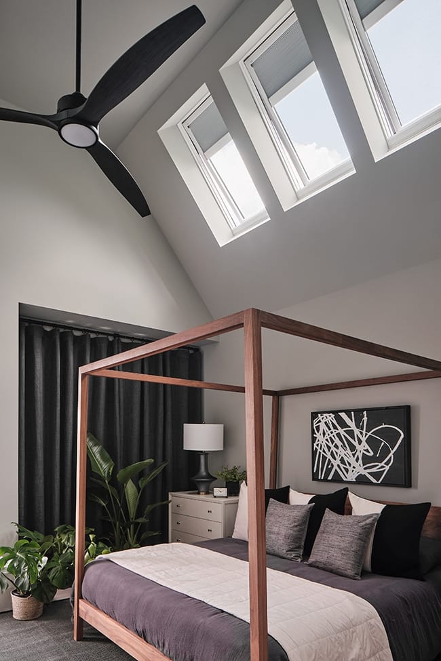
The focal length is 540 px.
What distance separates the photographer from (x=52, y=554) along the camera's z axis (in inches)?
164

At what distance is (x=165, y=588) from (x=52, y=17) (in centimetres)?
353

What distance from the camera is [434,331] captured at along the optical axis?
3.86m

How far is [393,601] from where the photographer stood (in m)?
2.76

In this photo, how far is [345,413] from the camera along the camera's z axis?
431cm

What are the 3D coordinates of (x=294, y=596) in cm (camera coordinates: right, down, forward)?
(37, 132, 270)

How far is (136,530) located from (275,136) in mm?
3744

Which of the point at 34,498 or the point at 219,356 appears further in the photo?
the point at 219,356

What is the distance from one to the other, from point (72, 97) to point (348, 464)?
3.21 meters

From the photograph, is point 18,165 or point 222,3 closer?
point 222,3

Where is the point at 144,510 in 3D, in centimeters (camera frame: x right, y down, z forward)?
(-74, 173, 524)

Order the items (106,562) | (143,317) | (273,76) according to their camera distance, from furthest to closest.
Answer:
(143,317) → (273,76) → (106,562)

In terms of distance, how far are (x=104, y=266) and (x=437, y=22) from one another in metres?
3.11

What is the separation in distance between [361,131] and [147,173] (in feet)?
7.20

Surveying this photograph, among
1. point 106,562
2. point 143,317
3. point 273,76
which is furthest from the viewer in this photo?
point 143,317

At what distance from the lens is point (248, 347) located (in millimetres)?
2188

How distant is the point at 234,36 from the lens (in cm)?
379

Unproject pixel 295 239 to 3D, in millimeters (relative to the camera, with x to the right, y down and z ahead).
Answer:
(617, -748, 4477)

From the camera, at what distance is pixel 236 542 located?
4062mm

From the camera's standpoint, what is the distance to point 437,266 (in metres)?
3.88

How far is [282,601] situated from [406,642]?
2.11ft

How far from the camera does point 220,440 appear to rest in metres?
5.20

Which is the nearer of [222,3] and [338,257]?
[222,3]
